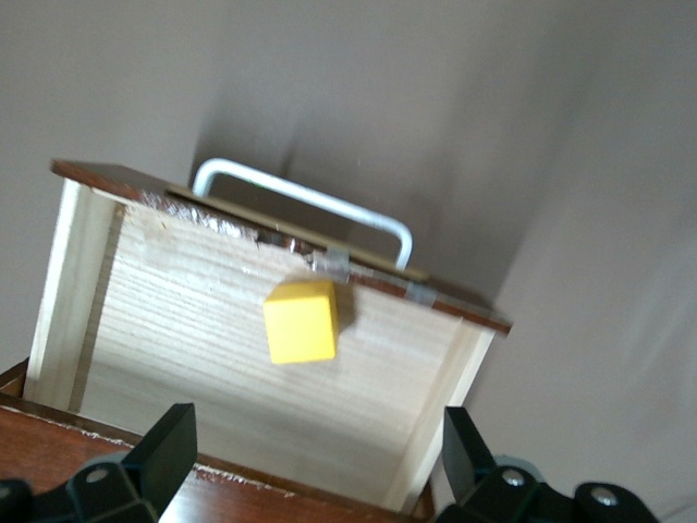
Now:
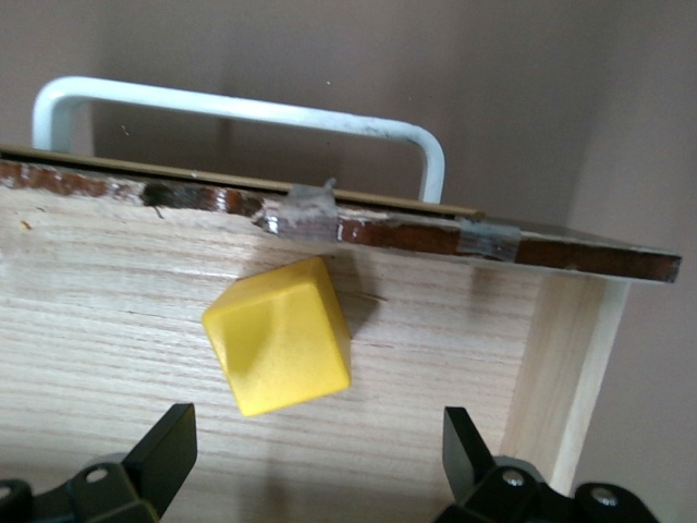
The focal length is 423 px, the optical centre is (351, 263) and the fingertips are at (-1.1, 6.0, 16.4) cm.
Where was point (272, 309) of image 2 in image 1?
[301, 308]
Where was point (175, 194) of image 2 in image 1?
[268, 239]
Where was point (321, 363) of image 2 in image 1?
[322, 342]
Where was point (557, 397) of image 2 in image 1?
[449, 389]
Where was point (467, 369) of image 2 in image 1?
[405, 366]
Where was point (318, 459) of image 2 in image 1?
[303, 403]
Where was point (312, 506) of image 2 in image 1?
[292, 433]
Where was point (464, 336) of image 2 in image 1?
[407, 346]
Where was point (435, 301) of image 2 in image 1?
[393, 321]
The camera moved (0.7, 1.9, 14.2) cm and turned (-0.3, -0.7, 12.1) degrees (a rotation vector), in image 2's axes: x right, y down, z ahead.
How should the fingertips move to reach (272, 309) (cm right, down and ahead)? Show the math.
Same point in image 1: (301, 308)
Lens distortion: small
Corrected for the turn = (301, 308) rotated by (0.3, 0.7, -12.1) degrees = (317, 315)
Shift in x = 317 - 272 = 45 px
Pixels from centre = 317 - 351 = -34 px
Depth = (focal length × move right - pixels from centre × move ahead) / shift = (423 × 0.7 - (-34) × 14.2) / 45 = (296.1 - (-482.8)) / 45 = 778.9 / 45 = 17.3 cm
Right of the camera = (x - centre x) × depth / focal length = (272 - 351) × 17.3 / 423 = -3.2 cm
Down from the camera = (y - centre y) × depth / focal length = (309 - 263) × 17.3 / 423 = 1.9 cm
From the fingertips = (right, down, depth) - fingertips = (-3.2, 1.9, 17.3) - (-1.1, 6.0, 16.4) = (-2.1, -4.1, 0.9) cm
Between the fingers? no
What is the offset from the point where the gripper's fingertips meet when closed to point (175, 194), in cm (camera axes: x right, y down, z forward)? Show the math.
Same point in image 1: (268, 239)
Lens distortion: small
Corrected for the turn = (268, 239) rotated by (0.3, 0.7, -12.1) degrees = (270, 254)
Shift in x = 270 - 175 = 95 px
Pixels from centre = 270 - 351 = -81 px
Depth = (focal length × move right - pixels from centre × move ahead) / shift = (423 × 0.7 - (-81) × 14.2) / 95 = (296.1 - (-1150.2)) / 95 = 1446.3 / 95 = 15.2 cm
Right of the camera = (x - centre x) × depth / focal length = (175 - 351) × 15.2 / 423 = -6.3 cm
Down from the camera = (y - centre y) × depth / focal length = (194 - 263) × 15.2 / 423 = -2.5 cm
From the fingertips = (right, down, depth) - fingertips = (-6.3, -2.5, 15.2) - (-1.1, 6.0, 16.4) = (-5.2, -8.5, -1.2) cm
Between the fingers? no
